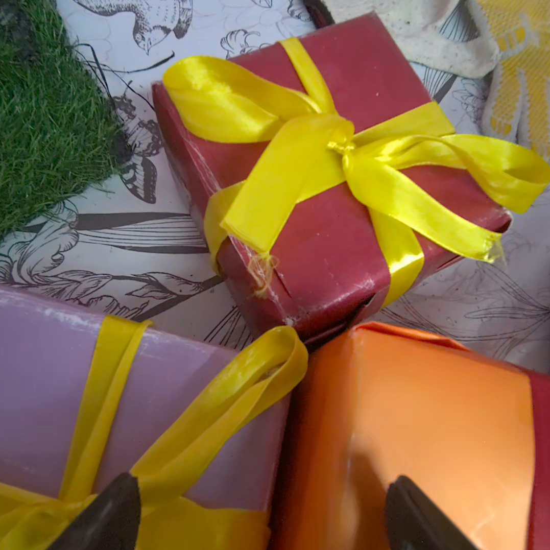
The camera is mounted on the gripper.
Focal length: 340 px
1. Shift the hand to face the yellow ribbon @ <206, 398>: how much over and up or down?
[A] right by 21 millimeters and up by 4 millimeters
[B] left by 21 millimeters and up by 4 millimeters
[B] left by 21 millimeters and up by 4 millimeters
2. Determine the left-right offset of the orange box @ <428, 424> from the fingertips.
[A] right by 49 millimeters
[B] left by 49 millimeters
[A] right by 49 millimeters
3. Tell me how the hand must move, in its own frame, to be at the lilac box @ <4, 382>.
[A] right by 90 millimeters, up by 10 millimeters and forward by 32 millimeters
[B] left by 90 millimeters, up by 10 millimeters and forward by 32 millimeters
[B] left by 90 millimeters, up by 10 millimeters and forward by 32 millimeters
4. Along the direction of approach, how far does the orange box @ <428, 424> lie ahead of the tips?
14 millimeters
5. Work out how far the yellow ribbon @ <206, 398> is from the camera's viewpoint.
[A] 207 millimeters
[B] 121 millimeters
[B] 121 millimeters
